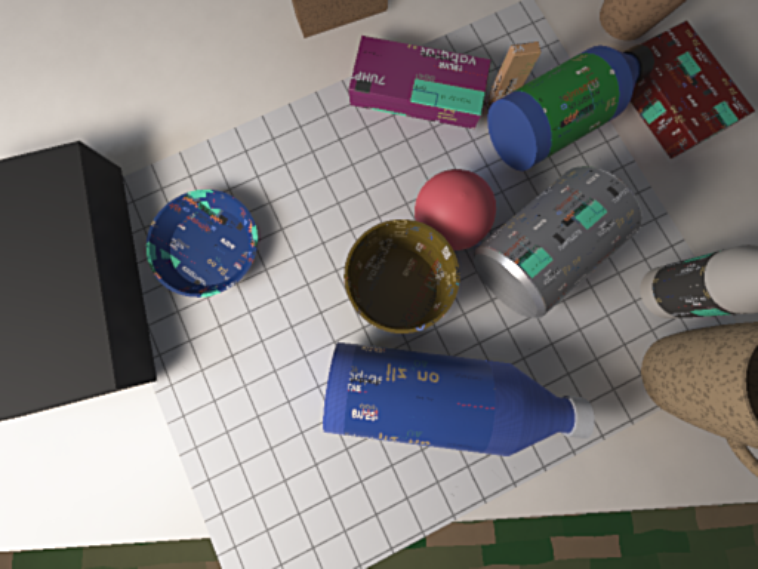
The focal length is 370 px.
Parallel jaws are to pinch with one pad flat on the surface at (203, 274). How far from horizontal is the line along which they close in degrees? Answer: 90
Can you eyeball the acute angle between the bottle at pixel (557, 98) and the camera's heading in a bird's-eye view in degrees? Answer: 60
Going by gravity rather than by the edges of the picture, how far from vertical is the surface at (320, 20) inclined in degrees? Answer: 0
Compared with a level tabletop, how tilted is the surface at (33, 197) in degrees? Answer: 0
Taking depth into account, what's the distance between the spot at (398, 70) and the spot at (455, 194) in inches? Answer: 6
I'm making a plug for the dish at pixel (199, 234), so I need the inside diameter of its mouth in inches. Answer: 4
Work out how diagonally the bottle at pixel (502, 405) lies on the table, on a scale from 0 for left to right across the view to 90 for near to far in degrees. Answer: 7
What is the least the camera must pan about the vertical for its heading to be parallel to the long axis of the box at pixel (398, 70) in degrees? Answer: 77
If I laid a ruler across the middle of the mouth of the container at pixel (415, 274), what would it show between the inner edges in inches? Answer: 3
